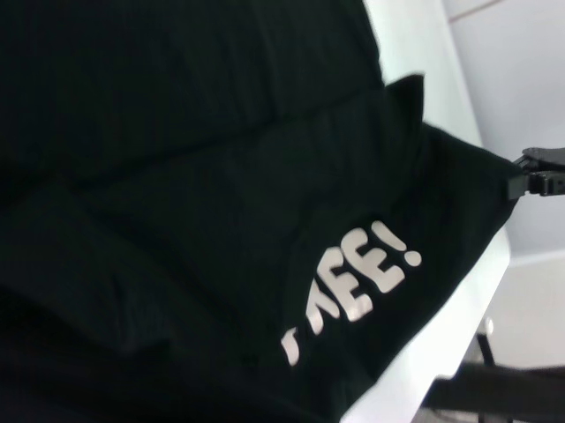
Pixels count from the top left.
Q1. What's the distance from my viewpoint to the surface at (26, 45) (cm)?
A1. 22.9 cm

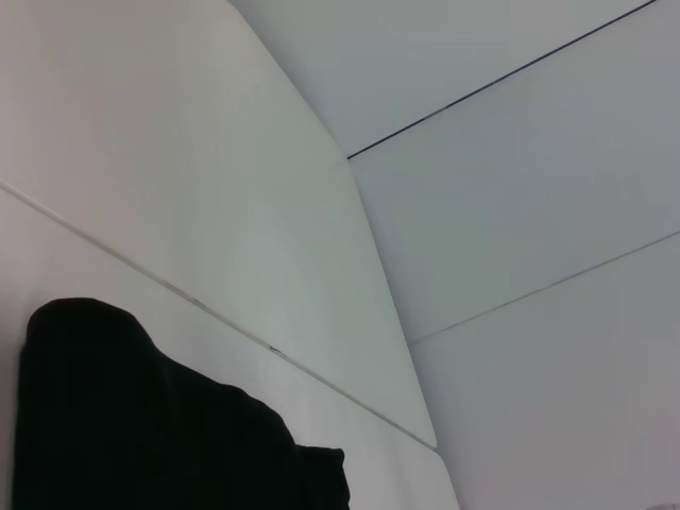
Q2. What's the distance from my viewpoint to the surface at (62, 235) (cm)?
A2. 35.6 cm

